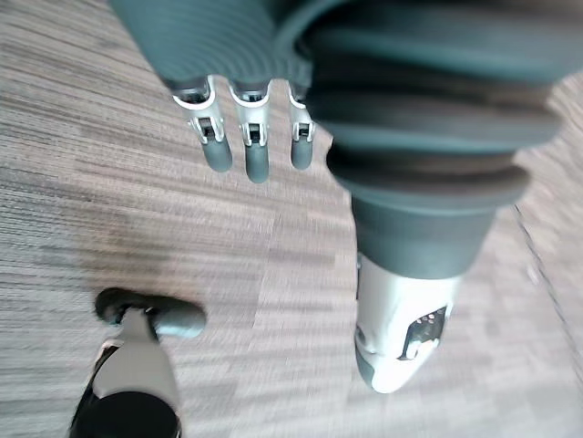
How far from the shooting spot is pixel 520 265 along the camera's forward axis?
44.57 inches

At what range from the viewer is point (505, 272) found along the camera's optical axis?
1078mm

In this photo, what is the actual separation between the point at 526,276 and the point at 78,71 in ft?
5.142

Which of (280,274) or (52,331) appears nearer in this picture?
(52,331)

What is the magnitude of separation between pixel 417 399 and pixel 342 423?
0.956 ft

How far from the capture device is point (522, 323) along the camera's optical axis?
3.835 ft

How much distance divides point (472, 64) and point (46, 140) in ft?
1.991

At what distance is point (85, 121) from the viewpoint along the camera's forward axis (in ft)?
1.560

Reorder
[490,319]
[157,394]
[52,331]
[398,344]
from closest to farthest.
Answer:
[398,344] → [157,394] → [52,331] → [490,319]

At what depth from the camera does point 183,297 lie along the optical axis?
1.835 ft

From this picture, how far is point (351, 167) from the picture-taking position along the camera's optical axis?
0.066m

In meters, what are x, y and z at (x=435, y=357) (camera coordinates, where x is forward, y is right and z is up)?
(0.915, 0.454, -0.436)

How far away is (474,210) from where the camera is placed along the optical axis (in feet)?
0.203

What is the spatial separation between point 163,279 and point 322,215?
15.00 inches

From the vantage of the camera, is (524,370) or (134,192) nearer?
(134,192)

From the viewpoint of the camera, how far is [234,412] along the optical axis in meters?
0.619

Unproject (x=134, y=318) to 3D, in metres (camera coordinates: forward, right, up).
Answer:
(0.469, -0.278, -0.158)

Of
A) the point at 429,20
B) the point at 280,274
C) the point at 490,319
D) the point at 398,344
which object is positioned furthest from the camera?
the point at 490,319

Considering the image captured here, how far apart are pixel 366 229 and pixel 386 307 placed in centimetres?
4.1

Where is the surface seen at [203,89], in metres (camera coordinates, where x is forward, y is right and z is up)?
(0.127, -0.043, 0.062)

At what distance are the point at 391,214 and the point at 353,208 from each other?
0.013 m

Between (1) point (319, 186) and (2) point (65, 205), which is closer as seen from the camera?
(2) point (65, 205)

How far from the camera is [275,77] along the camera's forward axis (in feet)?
0.250
